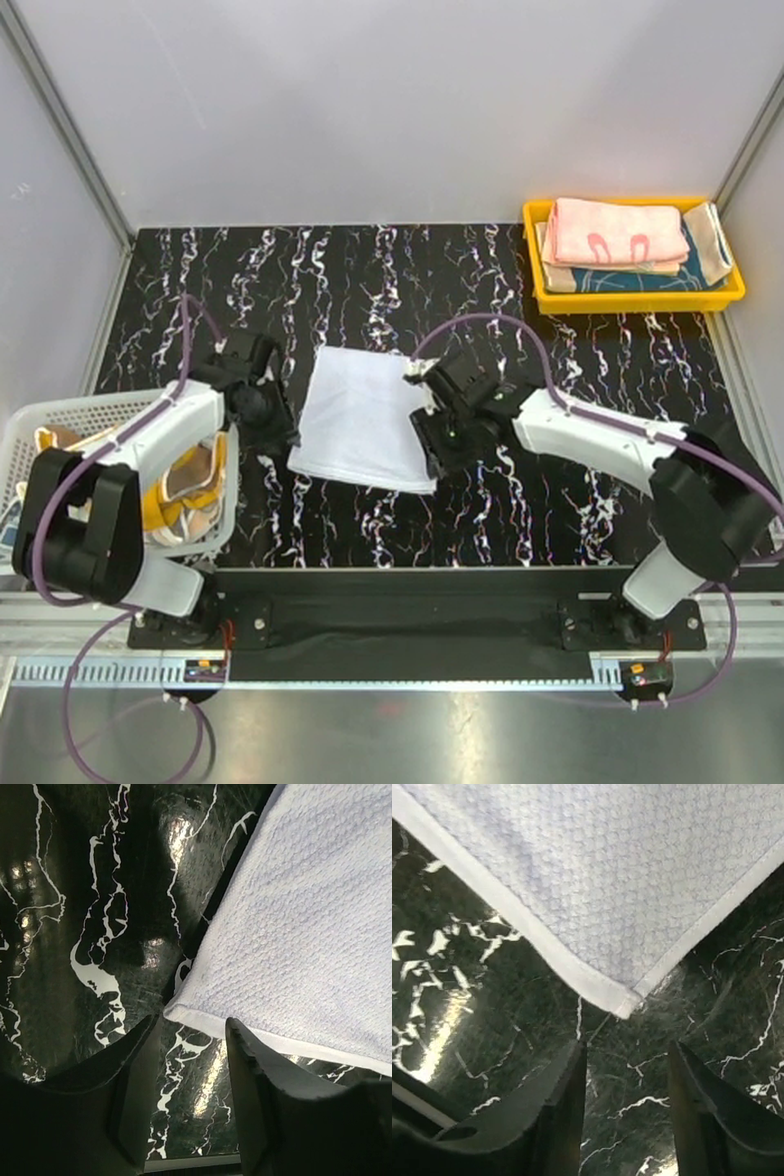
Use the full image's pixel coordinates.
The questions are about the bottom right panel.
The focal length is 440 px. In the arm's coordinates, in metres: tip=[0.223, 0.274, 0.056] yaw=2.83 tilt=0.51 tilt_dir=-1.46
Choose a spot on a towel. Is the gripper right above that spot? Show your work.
Towel: pixel (627, 832)
Going straight down, the gripper lands at: (653, 993)
Offset right in the image ≈ -0.010 m
Offset up in the image ≈ 0.067 m
Image right, in the arm's axes = (cos(yaw), sin(yaw)) = (cos(2.83), sin(2.83)) = (-0.952, 0.307)
Image up, in the arm's axes = (-sin(yaw), cos(yaw)) = (-0.307, -0.952)
Move = offset right × image right + offset up × image up = -0.010 × (-0.952, 0.307) + 0.067 × (-0.307, -0.952) = (-0.011, -0.067) m
Target = tip + move = (0.223, 0.274) + (-0.011, -0.067) = (0.212, 0.207) m
Distance to move = √((-0.011)² + (-0.067)²) = 0.068 m
Lined up (within 0.02 m)? 0.068 ≥ 0.02, so no
